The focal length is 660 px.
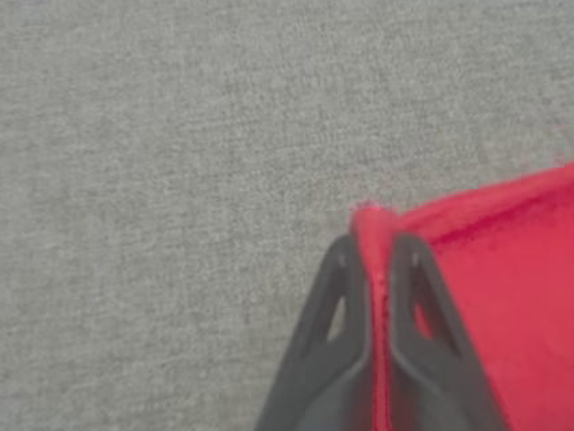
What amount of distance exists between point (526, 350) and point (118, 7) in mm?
133

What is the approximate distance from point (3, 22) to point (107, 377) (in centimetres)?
10.7

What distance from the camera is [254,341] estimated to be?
0.118 m

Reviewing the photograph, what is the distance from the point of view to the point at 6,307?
0.130 metres

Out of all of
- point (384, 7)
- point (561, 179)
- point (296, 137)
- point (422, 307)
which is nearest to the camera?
point (422, 307)

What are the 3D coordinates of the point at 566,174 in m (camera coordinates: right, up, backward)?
(0.051, 0.007, -0.116)

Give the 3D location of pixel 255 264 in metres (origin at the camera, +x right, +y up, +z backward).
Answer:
(-0.005, -0.009, -0.127)

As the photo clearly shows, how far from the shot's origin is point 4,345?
0.126m

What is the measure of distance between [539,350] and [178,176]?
0.256ft

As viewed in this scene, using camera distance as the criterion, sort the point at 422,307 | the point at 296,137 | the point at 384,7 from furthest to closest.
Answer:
1. the point at 384,7
2. the point at 296,137
3. the point at 422,307

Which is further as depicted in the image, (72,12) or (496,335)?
(72,12)

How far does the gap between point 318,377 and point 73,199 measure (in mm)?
83

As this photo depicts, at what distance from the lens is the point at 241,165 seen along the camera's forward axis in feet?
0.459

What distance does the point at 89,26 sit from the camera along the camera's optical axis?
17.5 centimetres

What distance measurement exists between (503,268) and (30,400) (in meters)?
0.081

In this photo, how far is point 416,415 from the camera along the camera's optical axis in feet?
0.238

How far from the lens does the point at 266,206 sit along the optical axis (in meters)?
0.133

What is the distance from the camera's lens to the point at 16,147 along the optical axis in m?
0.153

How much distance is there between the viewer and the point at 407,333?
3.14 inches

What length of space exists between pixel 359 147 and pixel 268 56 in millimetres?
37

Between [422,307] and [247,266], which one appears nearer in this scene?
[422,307]

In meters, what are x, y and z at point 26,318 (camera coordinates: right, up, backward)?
(-0.046, -0.018, -0.129)
